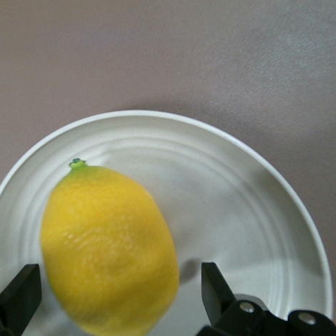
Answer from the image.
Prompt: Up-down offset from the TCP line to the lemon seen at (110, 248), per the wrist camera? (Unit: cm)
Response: Jog 3.1 centimetres up.

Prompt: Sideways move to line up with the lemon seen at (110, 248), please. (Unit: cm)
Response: For the lemon seen at (110, 248): 0.2 centimetres to the left.

